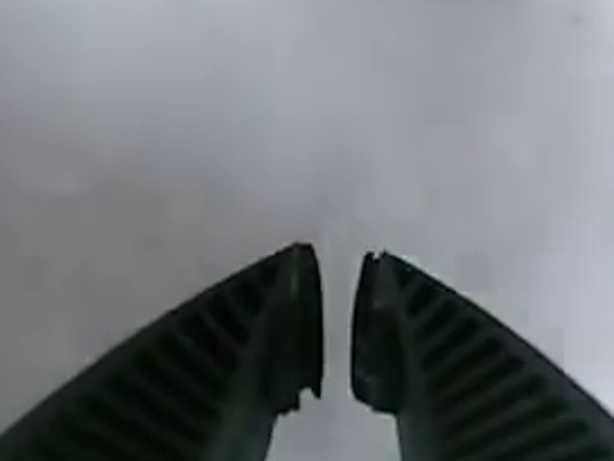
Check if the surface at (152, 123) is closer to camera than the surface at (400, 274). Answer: no
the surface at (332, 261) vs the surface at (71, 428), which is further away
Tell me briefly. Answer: It's the surface at (332, 261).
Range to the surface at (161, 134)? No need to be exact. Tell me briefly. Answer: I'd estimate 15 cm.
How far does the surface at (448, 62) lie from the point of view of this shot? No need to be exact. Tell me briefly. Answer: Its depth is about 15 cm.
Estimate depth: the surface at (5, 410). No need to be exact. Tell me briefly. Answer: 15 cm or so.
